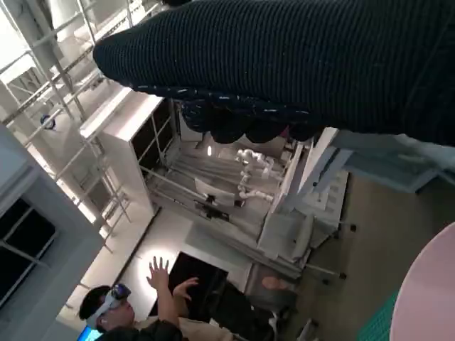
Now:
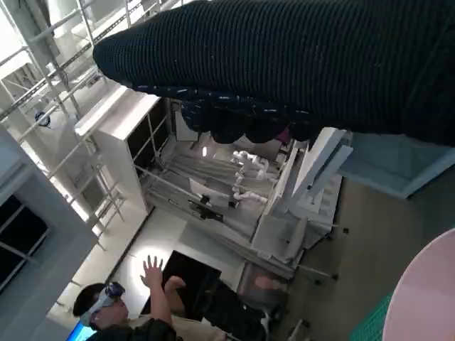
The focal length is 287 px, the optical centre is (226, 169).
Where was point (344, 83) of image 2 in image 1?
on the gripper
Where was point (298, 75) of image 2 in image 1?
on the gripper
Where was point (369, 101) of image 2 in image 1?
on the gripper
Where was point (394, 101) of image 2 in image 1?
on the gripper
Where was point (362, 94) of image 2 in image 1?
on the gripper
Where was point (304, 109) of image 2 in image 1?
on the gripper
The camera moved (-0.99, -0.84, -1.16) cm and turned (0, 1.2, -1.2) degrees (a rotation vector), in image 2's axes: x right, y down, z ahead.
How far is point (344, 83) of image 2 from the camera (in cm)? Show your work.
Match in image 1: it moves with the camera, so can't triangulate
Estimated depth ~ 6.4 cm
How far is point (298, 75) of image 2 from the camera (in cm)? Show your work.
Match in image 1: it moves with the camera, so can't triangulate
Estimated depth ~ 6.8 cm
